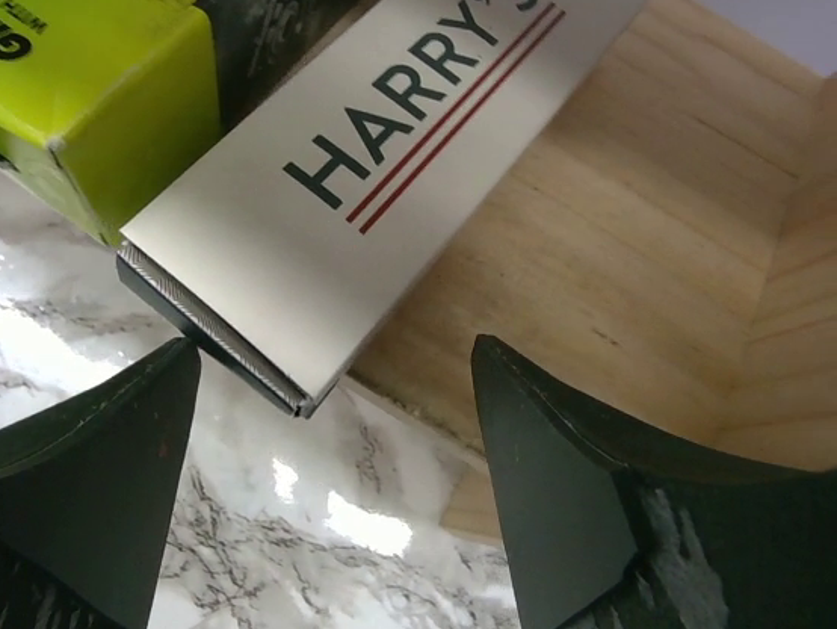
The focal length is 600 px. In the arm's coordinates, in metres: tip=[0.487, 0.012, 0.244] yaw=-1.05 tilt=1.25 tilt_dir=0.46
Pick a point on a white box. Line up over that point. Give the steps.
White box: pixel (384, 148)
Going straight down, the gripper lands at: (333, 350)
Gap right in the picture ≈ 0.009 m
Gap up in the picture ≈ 0.043 m
Picture right, in the arm's axes = (cos(yaw), sin(yaw)) = (cos(-1.05), sin(-1.05)) = (0.498, -0.867)
Picture up, in the arm's axes = (-sin(yaw), cos(yaw)) = (0.867, 0.498)
Move = gap right × picture right + gap up × picture up = 0.009 × (0.498, -0.867) + 0.043 × (0.867, 0.498) = (0.042, 0.014) m
New position = tip + move = (0.487, 0.012) + (0.042, 0.014) = (0.529, 0.026) m
Length of the move = √(0.042² + 0.014²) = 0.044 m
Lined up already (within 0.02 m)? 0.044 ≥ 0.02, so no
